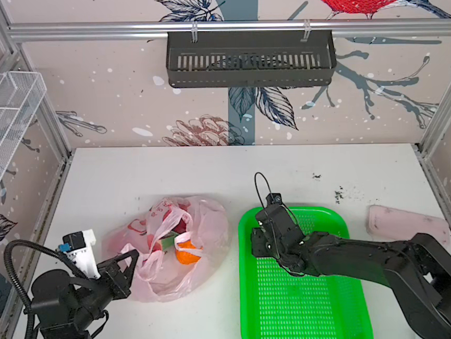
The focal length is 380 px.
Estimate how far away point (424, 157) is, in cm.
129.1
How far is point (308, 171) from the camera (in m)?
1.20
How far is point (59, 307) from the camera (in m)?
0.56
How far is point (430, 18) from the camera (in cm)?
96.8
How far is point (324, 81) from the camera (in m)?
0.94
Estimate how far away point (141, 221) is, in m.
0.96
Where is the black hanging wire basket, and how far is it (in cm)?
(195, 59), 97.4 cm
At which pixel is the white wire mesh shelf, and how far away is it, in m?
(0, 119), 0.889 m
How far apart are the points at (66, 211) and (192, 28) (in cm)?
62.1
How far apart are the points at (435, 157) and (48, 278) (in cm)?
121.9
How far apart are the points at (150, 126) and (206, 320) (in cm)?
64.8
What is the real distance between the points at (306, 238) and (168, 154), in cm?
69.9
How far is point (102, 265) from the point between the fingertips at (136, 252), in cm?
8.6
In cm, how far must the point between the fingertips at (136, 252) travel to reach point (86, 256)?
11.5
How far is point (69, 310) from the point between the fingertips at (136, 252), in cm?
19.4
